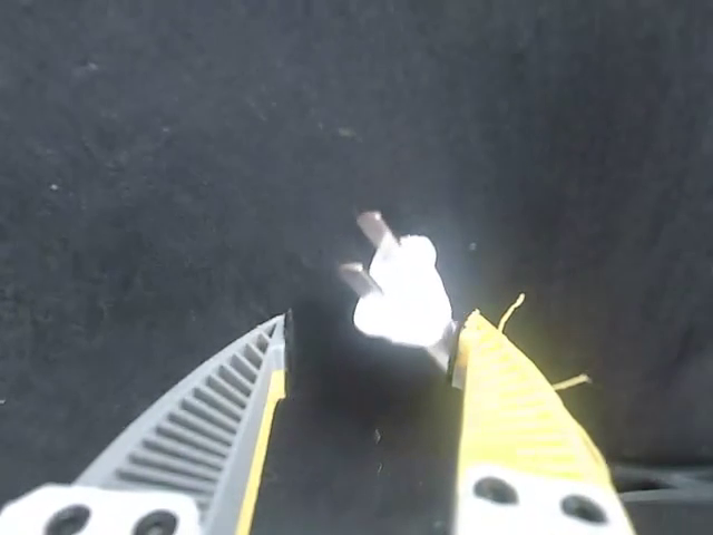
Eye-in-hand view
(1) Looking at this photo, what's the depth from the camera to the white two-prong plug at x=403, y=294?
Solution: 11.0 centimetres
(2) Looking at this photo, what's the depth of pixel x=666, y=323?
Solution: 13.5 centimetres
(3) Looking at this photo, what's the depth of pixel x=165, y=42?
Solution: 10.5 centimetres
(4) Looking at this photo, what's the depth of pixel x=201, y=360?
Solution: 13.9 centimetres
